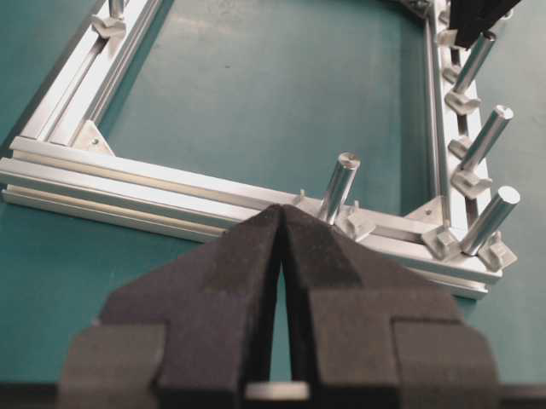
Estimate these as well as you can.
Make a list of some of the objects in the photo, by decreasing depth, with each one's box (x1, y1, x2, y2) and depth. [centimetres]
silver metal bracket: [439, 2, 450, 26]; 48.1 cm
silver metal bracket: [436, 29, 463, 49]; 46.5 cm
silver metal bracket: [442, 65, 462, 84]; 43.3 cm
silver metal bracket: [445, 89, 481, 116]; 41.3 cm
silver metal bracket: [91, 14, 127, 39]; 40.4 cm
silver metal rod: [453, 32, 497, 94]; 38.9 cm
silver metal bracket: [448, 136, 473, 159]; 38.7 cm
silver metal bracket: [451, 170, 492, 200]; 36.4 cm
silver metal bracket: [404, 196, 444, 225]; 35.9 cm
silver metal bracket: [72, 120, 115, 156]; 35.5 cm
silver metal bracket: [292, 189, 319, 217]; 34.3 cm
silver metal rod: [460, 106, 514, 171]; 33.4 cm
silver metal bracket: [335, 201, 376, 242]; 33.2 cm
silver metal bracket: [421, 226, 462, 261]; 32.9 cm
silver metal bracket: [478, 232, 518, 271]; 32.9 cm
aluminum profile frame: [0, 0, 502, 299]; 32.6 cm
silver metal rod: [318, 153, 361, 225]; 29.5 cm
silver metal rod: [461, 186, 520, 256]; 29.3 cm

